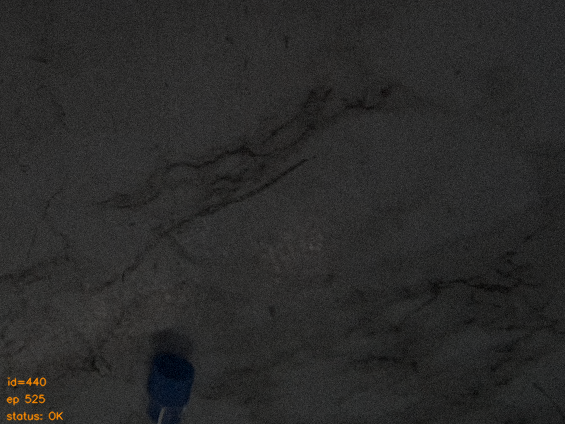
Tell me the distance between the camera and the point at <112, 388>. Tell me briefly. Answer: About 8.1 inches.
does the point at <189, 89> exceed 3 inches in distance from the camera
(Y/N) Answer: Y.
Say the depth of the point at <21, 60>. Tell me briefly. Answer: Somewhere near 6.3 inches.
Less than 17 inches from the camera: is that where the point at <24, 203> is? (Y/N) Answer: Y.
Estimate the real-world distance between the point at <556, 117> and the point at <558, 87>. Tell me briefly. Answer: Approximately 0.3 inches.
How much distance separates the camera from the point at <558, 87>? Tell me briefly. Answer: Approximately 8.0 inches.
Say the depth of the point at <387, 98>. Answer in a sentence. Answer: I'd say 7.5 inches.
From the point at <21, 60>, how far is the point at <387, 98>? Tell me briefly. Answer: Just about 4.5 inches.
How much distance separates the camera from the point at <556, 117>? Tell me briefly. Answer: Estimated at 8.1 inches.
